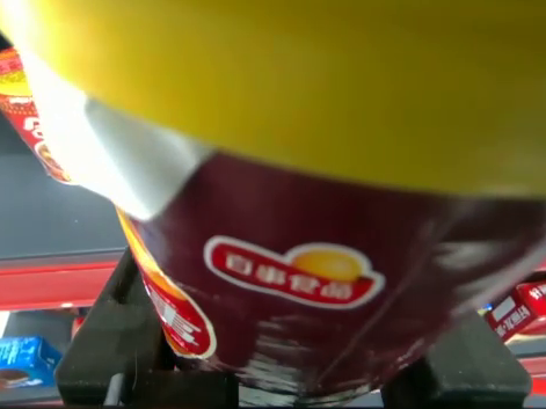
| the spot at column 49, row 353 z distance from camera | 57.0 centimetres |
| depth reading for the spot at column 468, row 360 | 7.4 centimetres |
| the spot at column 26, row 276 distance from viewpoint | 27.8 centimetres |
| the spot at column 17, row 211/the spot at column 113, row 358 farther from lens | The spot at column 17, row 211 |
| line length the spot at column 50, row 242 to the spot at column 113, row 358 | 27.6 centimetres |
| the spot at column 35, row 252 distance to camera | 29.0 centimetres |
